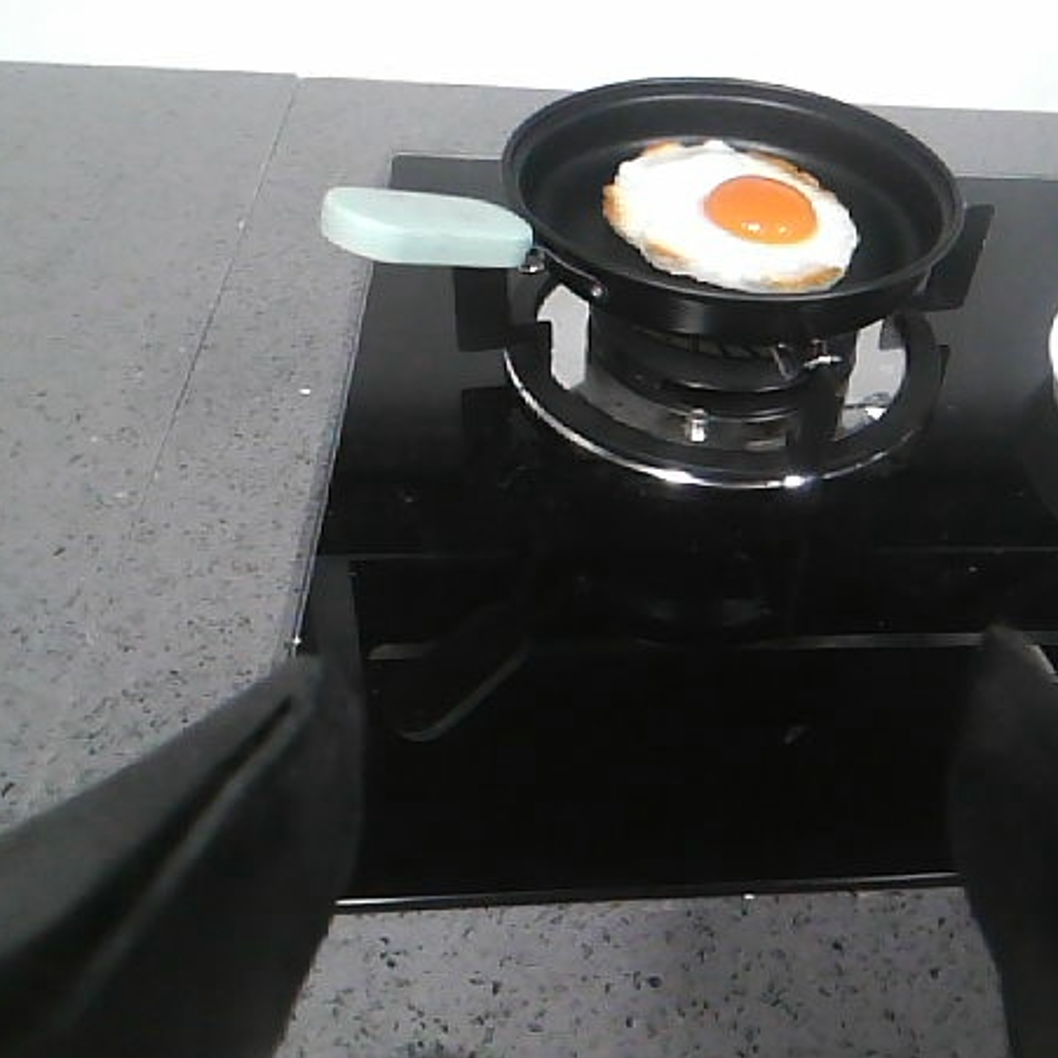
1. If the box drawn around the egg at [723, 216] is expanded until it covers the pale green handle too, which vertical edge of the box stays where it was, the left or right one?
Right
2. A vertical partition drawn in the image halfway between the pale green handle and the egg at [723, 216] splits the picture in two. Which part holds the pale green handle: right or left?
Left
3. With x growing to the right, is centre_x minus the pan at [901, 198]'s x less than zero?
Yes
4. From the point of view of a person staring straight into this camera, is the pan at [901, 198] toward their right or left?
Left
